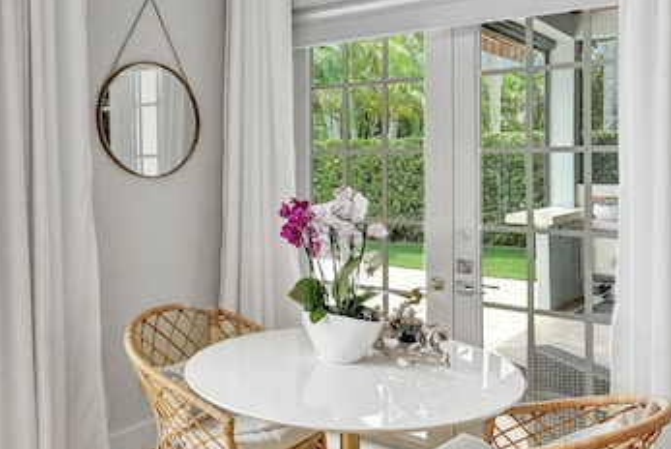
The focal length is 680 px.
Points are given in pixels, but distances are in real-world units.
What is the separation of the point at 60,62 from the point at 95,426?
4.58ft

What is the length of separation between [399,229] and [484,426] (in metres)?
1.06

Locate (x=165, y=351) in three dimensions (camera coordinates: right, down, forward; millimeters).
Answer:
(-701, 517, 2786)

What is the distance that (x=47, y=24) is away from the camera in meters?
2.33

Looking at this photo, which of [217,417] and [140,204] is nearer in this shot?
[217,417]

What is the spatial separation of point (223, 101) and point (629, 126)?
182 centimetres

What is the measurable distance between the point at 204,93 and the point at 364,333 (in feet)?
5.37

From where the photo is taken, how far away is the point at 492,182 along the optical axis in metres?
2.76

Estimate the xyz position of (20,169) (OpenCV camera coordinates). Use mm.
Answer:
(-1077, -187, 2236)

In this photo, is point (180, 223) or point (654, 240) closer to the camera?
point (654, 240)

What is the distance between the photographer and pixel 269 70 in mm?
3052

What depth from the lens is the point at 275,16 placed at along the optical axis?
118 inches

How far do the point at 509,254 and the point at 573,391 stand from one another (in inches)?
21.6

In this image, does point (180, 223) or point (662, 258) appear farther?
point (180, 223)

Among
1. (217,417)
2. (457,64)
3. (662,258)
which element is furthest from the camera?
(457,64)

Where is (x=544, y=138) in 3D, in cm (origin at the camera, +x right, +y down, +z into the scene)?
(77, -33, 264)

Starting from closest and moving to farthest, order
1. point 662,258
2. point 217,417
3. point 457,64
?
point 217,417 → point 662,258 → point 457,64

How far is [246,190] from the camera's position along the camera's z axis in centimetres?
312

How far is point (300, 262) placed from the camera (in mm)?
3209

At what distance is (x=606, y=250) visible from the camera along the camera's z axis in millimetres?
2582

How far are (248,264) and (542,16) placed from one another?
1601 millimetres

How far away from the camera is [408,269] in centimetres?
300

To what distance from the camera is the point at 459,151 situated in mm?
2805
